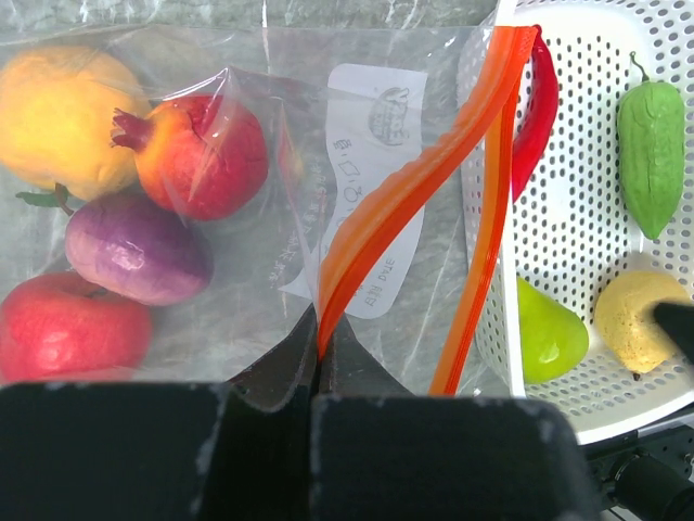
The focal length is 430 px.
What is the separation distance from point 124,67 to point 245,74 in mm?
74

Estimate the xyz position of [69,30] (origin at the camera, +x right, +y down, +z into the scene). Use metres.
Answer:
(-0.166, -0.140, 0.253)

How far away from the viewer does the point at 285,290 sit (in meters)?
0.322

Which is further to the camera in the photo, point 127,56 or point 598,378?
point 598,378

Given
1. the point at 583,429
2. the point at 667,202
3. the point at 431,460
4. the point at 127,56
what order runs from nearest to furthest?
the point at 431,460
the point at 127,56
the point at 583,429
the point at 667,202

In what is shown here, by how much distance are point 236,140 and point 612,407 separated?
1.138 ft

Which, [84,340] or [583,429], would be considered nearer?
[84,340]

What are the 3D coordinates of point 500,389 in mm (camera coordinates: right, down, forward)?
(148, 120, 403)

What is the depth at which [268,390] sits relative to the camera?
7.6cm

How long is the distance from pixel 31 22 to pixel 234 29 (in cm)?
11.6

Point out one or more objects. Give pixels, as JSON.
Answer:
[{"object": "zipper", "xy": [401, 190]}]

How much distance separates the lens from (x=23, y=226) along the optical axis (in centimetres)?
26.4

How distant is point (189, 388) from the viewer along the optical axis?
0.034 metres

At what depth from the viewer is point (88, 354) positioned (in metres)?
0.222

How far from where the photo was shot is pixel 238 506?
0.141ft

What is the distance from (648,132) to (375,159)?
23.2cm

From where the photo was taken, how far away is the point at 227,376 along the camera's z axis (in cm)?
32.1

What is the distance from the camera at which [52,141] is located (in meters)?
0.210
